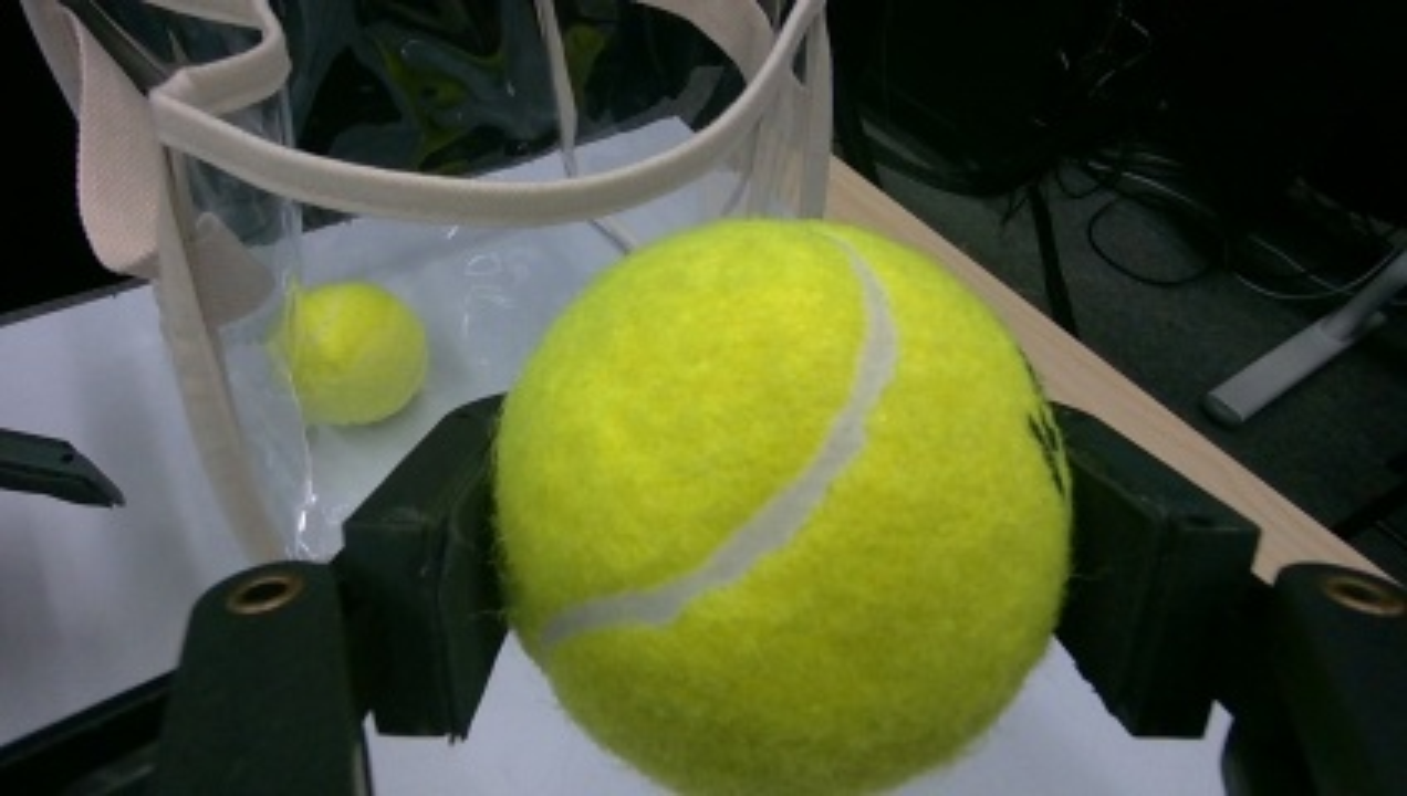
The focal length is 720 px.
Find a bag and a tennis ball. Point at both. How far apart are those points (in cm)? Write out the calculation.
Bag: pixel (443, 150), depth ≈ 40.8 cm
Tennis ball: pixel (350, 339), depth ≈ 31.0 cm
Offset in the image plane ≈ 11.5 cm
Depth offset = 40.8 - 31.0 = 9.8 cm
Straight-line distance = √(offset in the image plane² + depth offset²) = √(11.5² + 9.8²) = 15.1 cm
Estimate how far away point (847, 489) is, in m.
0.061
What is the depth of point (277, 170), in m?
0.139
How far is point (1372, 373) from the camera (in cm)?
132.1
